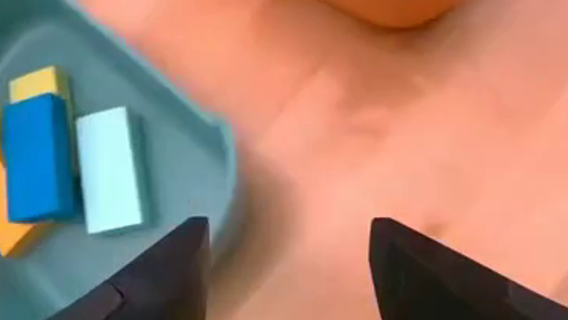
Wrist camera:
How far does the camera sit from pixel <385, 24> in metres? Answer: 0.238
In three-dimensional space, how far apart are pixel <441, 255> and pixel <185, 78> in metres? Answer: 0.204
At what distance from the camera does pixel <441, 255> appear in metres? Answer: 0.086
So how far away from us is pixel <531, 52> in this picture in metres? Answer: 0.238
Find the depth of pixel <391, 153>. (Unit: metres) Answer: 0.239
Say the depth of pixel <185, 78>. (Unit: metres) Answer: 0.264
